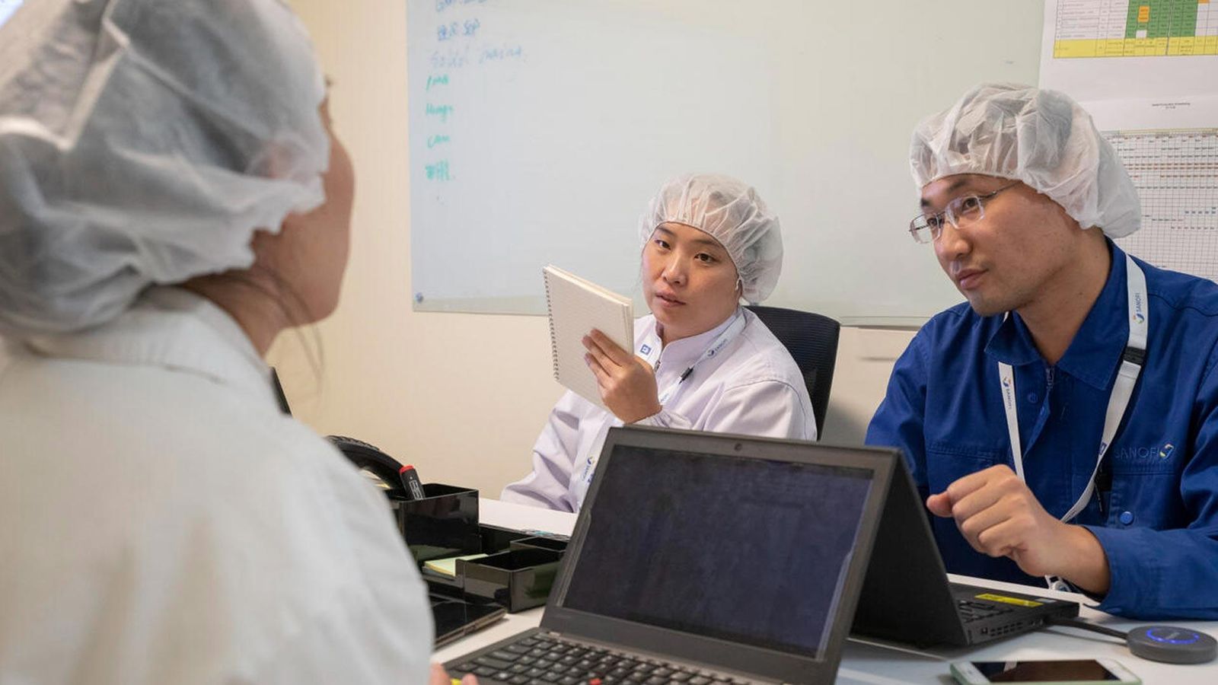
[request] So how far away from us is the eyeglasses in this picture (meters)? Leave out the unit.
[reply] 2.22
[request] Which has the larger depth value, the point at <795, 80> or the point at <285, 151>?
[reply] point at <795, 80>
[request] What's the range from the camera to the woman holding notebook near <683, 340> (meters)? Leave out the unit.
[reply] 2.68
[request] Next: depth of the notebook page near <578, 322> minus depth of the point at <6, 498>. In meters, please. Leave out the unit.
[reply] 1.21
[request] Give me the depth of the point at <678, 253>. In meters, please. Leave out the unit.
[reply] 2.67
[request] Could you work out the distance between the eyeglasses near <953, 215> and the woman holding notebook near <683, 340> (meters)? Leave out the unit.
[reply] 0.59
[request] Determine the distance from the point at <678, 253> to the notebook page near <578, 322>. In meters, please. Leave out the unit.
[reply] 0.27
